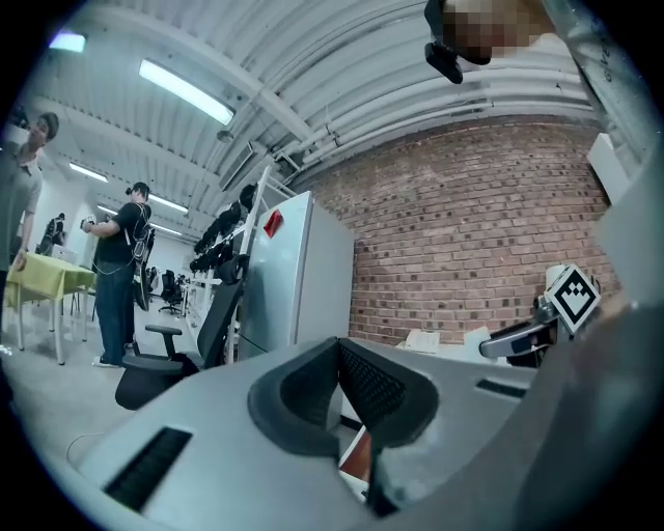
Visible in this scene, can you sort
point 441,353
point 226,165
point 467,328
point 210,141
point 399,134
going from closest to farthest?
point 441,353
point 467,328
point 399,134
point 210,141
point 226,165

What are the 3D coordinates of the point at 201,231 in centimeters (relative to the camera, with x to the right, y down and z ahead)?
(-445.8, -108.5, 435.9)

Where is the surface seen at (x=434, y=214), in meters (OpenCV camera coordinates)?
(0.686, -0.336, 0.928)

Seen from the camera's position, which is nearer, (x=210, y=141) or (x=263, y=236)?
(x=263, y=236)

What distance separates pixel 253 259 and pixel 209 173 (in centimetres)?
255.2

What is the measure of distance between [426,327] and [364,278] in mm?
527

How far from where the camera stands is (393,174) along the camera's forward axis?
1.179 meters

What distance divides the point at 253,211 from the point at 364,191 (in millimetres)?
948

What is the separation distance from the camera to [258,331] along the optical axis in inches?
28.95

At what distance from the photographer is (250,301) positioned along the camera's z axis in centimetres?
85.4

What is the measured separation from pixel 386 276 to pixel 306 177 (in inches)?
67.21

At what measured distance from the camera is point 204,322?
2.566ft

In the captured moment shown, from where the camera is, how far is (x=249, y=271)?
3.100 ft

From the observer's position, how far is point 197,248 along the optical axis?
2.389 m

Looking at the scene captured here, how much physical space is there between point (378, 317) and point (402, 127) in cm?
162.5

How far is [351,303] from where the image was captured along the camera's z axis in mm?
1138

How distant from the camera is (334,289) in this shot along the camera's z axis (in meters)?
0.914

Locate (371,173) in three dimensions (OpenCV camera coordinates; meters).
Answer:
(0.364, -0.840, 1.320)

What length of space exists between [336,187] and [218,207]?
339.9 centimetres

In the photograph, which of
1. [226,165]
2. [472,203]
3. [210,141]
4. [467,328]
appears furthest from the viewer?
[226,165]

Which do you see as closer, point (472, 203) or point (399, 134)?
point (472, 203)

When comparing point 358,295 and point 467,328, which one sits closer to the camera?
point 467,328

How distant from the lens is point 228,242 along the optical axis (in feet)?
3.539
